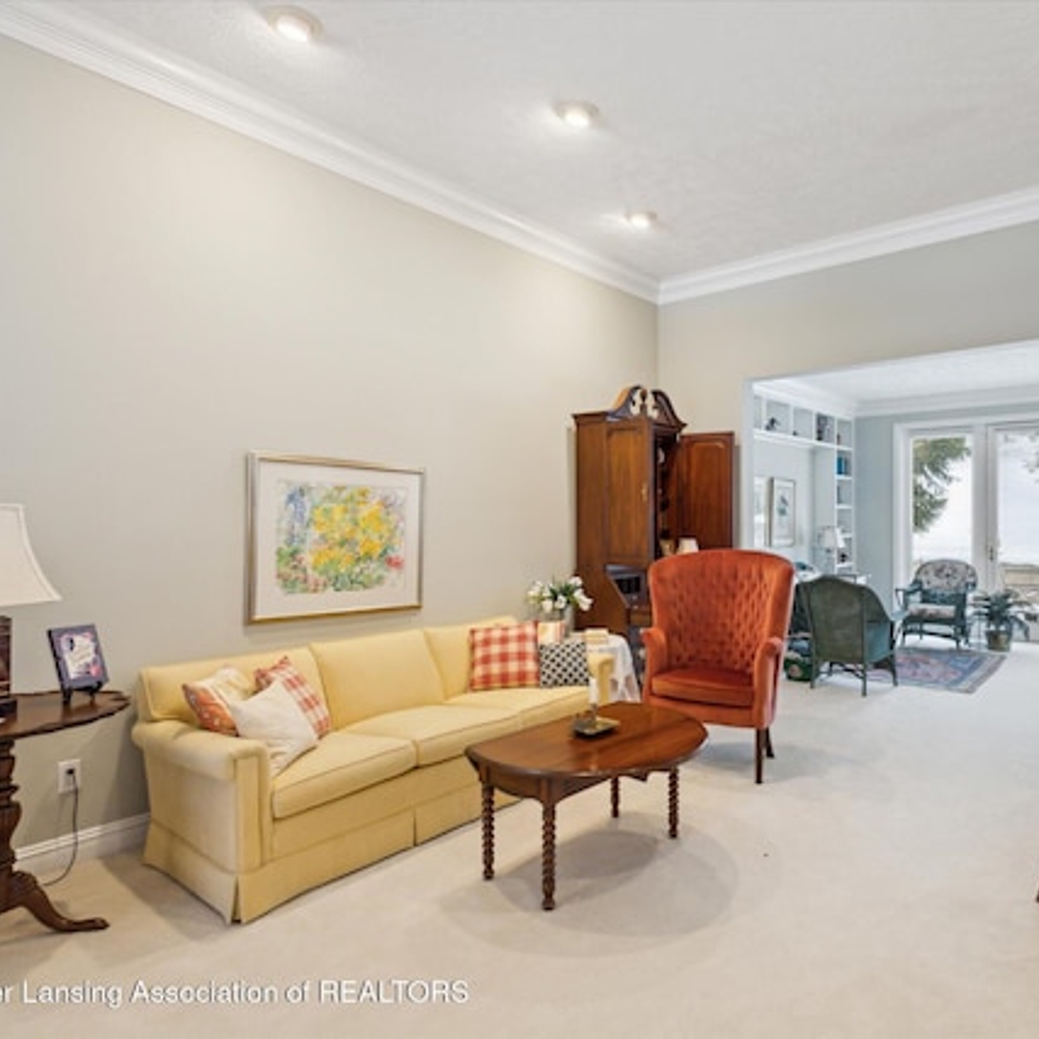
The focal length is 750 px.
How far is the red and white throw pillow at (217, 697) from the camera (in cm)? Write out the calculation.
Opposite edges: (181, 687), (252, 687)
Actual size ≈ 27.0 cm
Size in pixels = 252 - 181 = 71 px
Depth = focal length × actual size / size in pixels = 750 × 27.0 / 71 = 285.2 cm
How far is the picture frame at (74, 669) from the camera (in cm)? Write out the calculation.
Opposite edges: (74, 625), (92, 697)
Actual size ≈ 26.5 cm
Size in pixels = √((92 - 74)² + (697 - 625)²) = 74 px
Depth = focal length × actual size / size in pixels = 750 × 26.5 / 74 = 268.6 cm
